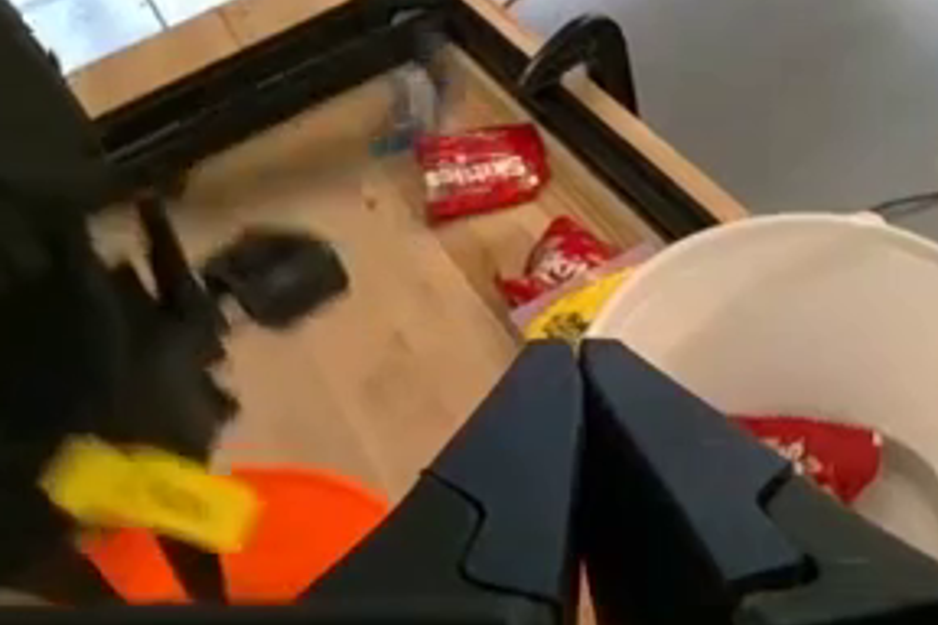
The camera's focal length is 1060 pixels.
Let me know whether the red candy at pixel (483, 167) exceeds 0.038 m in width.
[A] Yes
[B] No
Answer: A
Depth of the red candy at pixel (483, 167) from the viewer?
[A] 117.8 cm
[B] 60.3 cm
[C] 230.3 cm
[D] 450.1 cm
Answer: B
